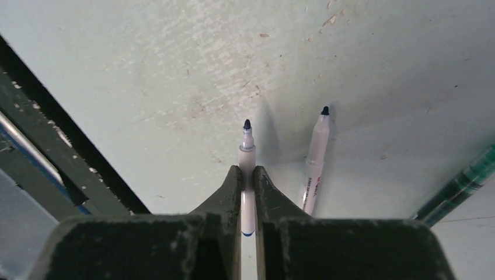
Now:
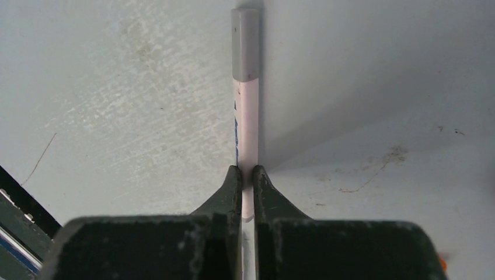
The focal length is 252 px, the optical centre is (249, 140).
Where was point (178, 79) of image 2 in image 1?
out of view
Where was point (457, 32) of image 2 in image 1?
out of view
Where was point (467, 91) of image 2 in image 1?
out of view
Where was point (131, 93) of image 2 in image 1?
out of view
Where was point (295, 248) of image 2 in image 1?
on the gripper
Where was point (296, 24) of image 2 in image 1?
out of view
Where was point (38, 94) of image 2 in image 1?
out of view
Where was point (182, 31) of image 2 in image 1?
out of view
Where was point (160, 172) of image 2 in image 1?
out of view
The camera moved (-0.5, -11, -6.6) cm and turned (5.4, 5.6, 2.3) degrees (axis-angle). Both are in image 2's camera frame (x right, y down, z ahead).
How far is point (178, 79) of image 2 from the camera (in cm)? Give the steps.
Same point in image 1: out of view, so can't triangulate
Depth by eye ≈ 13.3 cm
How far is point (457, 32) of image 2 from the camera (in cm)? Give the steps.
Same point in image 1: out of view, so can't triangulate
Depth by eye ≈ 10.2 cm
